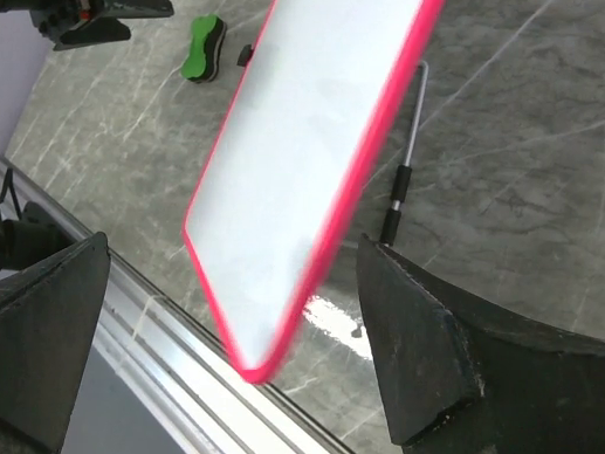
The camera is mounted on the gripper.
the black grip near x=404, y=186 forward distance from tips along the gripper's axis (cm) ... 13.8
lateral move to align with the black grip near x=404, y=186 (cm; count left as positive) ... -12.0
